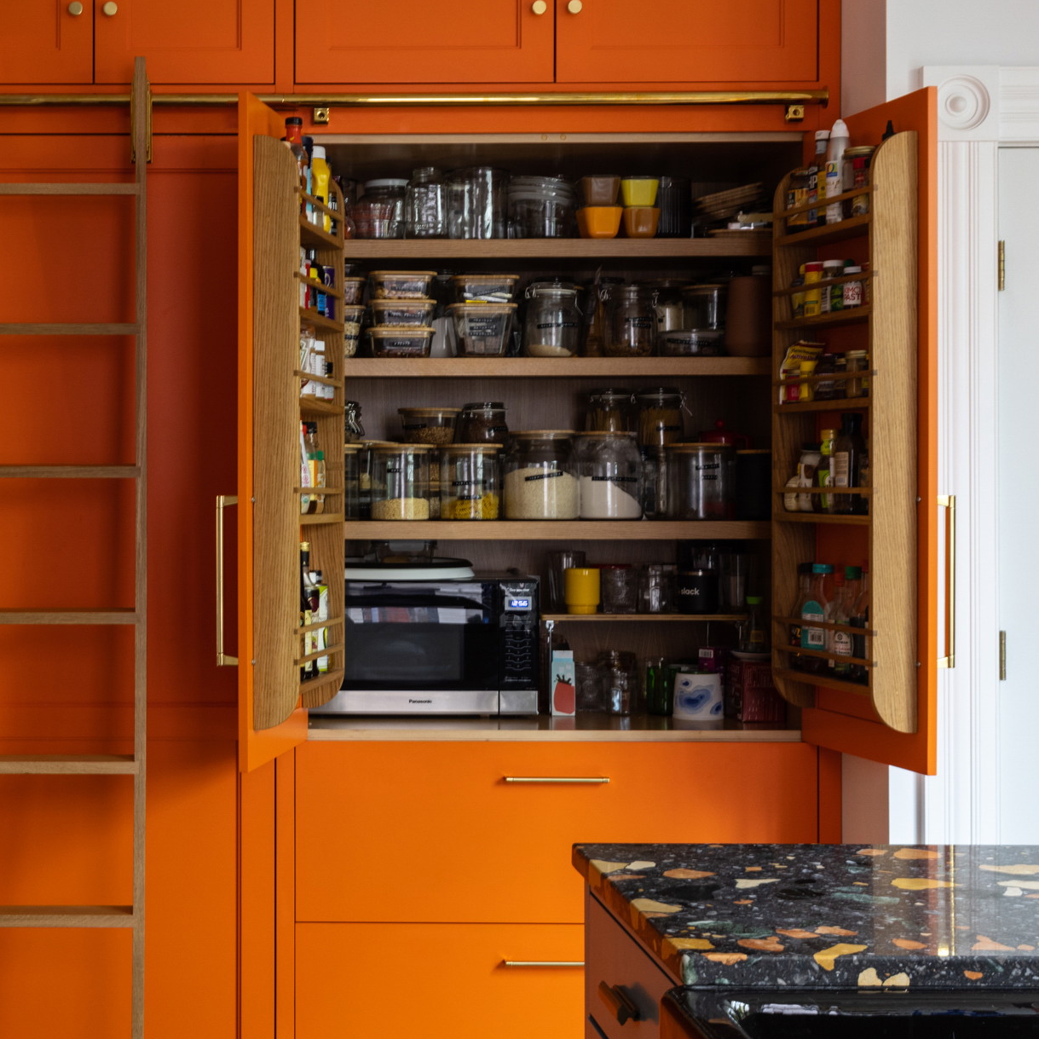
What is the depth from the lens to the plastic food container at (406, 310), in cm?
283.4
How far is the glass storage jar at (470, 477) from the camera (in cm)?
285.9
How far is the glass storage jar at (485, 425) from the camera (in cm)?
294.1
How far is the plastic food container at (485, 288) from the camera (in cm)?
286.7
